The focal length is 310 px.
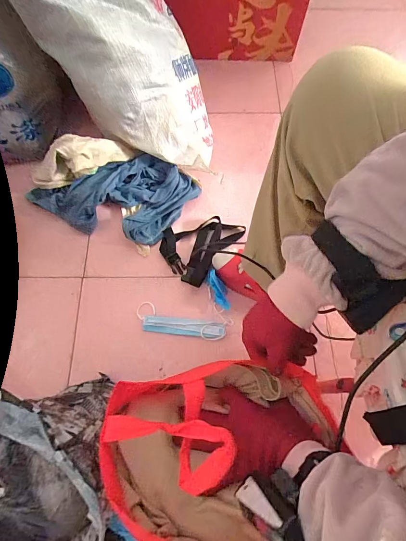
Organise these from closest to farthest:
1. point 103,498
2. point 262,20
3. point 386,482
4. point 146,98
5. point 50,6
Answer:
point 386,482 < point 103,498 < point 50,6 < point 146,98 < point 262,20

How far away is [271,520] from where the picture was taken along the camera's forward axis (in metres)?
0.234

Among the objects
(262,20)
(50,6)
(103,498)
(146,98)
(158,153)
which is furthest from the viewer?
(262,20)

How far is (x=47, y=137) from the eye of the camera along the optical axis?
759mm

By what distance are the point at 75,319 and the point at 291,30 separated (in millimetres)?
1027

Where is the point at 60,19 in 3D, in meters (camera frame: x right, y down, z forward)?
(-0.241, -0.423, 0.516)

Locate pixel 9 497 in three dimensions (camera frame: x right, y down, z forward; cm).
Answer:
(-22.3, 26.3, 35.2)

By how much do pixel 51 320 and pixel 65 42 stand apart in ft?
1.748

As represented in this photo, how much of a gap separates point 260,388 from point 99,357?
37.8 cm

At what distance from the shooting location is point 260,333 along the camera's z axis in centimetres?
33.4

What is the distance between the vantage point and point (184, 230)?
742mm

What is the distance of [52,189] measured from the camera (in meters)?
0.720

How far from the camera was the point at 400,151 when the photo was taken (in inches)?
9.59

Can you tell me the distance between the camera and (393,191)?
239mm

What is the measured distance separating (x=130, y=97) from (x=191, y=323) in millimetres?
475

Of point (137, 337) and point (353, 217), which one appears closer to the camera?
point (353, 217)

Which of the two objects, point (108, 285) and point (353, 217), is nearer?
point (353, 217)

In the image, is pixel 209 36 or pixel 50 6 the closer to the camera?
pixel 50 6

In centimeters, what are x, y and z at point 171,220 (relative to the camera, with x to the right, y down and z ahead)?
(-7.8, -12.3, 74.7)

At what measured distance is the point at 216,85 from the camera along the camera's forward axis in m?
1.032

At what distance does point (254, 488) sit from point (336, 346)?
1.389ft

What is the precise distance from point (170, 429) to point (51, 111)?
75.4 centimetres

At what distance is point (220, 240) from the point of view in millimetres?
721
